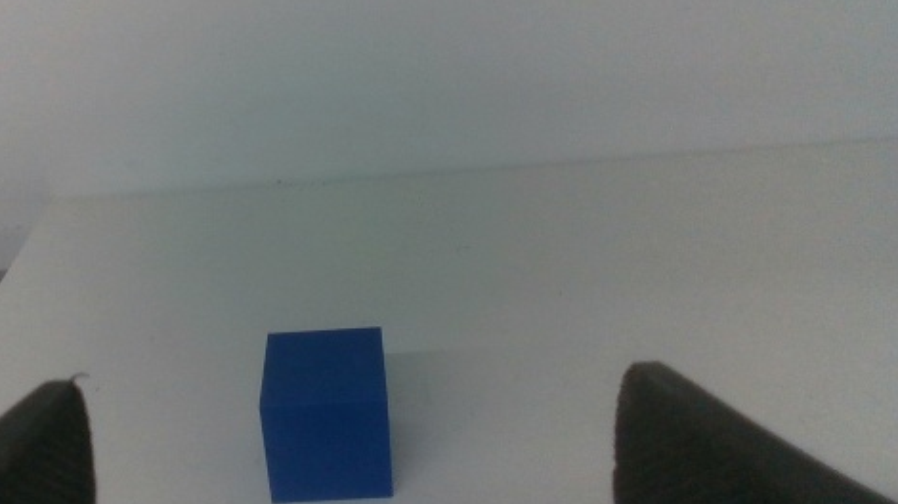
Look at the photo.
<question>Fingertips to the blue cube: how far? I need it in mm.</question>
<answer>233 mm</answer>
